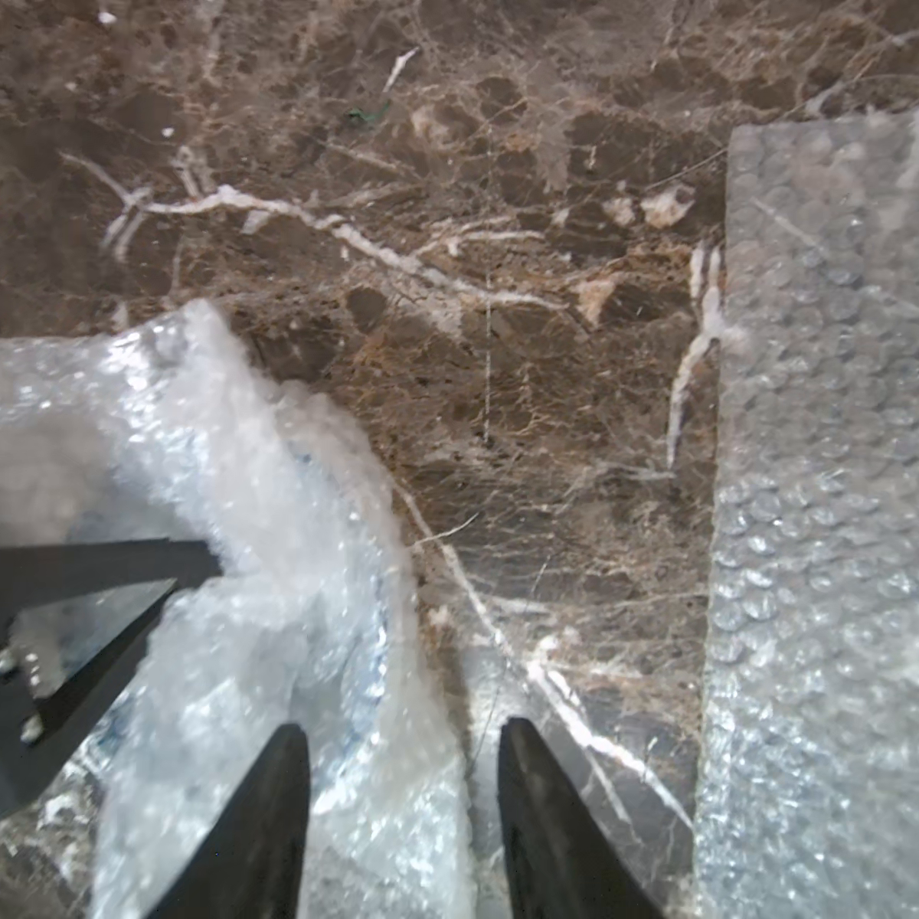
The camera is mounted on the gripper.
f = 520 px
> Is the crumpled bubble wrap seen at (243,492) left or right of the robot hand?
left
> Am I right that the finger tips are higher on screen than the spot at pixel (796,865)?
yes
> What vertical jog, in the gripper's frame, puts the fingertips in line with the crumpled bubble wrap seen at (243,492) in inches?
up by 0.2 inches
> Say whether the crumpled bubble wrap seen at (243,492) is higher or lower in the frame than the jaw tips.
higher
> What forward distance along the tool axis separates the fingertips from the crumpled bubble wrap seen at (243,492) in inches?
3.2 inches
